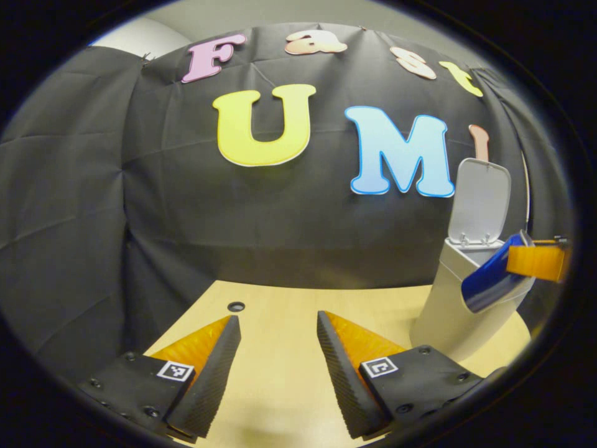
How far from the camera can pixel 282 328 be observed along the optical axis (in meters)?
0.465

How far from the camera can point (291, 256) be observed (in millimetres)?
643

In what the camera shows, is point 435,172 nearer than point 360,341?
No

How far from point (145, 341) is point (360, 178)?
1.335m

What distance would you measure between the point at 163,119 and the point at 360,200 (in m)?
0.818

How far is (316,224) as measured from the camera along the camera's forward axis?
0.610 metres

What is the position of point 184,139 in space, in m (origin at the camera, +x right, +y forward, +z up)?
(-0.399, 0.570, 0.354)

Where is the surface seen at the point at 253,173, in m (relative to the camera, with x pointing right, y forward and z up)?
(-0.137, 0.587, 0.177)

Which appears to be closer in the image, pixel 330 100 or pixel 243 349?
pixel 243 349

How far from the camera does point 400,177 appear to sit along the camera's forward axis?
1.810 feet

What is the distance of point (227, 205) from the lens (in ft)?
2.026

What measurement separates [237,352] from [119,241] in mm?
739

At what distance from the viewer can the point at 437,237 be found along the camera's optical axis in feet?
1.874

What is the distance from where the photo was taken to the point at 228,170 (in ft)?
1.934

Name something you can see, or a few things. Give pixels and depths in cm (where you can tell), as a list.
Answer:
- wooden desktop (275,379): 28.9 cm
- blue can (490,277)

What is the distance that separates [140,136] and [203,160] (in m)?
0.395

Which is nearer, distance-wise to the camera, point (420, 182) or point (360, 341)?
point (360, 341)

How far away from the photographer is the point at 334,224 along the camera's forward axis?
23.85 inches
